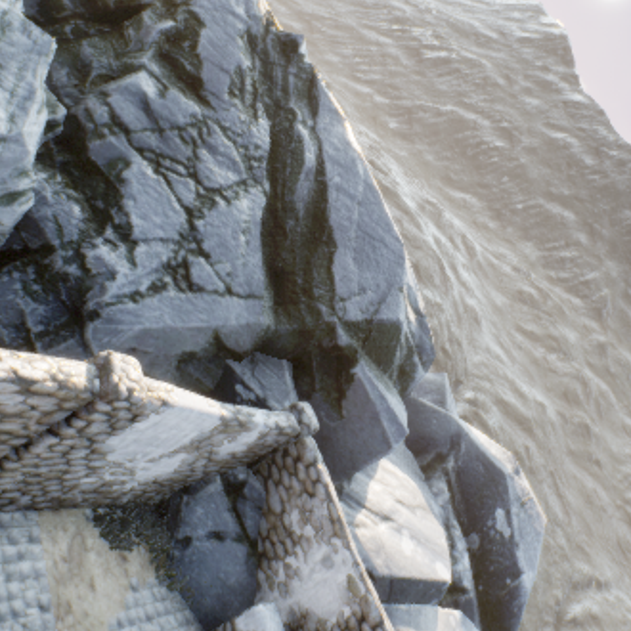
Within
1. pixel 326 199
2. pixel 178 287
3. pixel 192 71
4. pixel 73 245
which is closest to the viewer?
pixel 73 245

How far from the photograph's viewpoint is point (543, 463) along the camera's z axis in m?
44.5

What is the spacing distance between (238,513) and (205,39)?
11.2 metres

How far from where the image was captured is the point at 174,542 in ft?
43.9

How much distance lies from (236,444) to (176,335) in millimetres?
2428

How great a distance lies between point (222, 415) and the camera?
1145cm

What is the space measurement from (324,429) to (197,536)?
4108 mm

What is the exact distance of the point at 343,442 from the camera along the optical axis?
1647 cm

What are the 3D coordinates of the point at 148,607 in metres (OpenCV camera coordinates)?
(-2.78, 4.94, 12.38)

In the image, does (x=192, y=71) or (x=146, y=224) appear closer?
(x=146, y=224)

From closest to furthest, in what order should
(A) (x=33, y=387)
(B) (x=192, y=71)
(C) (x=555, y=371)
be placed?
(A) (x=33, y=387) < (B) (x=192, y=71) < (C) (x=555, y=371)

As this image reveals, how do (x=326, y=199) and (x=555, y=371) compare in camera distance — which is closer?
(x=326, y=199)

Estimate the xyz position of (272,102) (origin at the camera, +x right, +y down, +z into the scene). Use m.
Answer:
(-1.20, -6.08, 16.91)

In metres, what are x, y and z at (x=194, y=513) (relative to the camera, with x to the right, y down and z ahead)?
(-2.28, 3.78, 13.59)

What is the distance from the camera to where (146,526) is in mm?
13369

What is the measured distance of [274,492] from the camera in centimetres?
1416

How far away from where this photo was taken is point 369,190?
18.2 metres

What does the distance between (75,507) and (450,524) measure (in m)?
12.1

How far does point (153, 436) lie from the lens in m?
10.8

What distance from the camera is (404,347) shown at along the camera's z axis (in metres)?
19.7

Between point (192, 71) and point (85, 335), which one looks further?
point (192, 71)

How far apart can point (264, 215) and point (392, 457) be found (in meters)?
9.24

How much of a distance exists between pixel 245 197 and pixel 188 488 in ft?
21.0
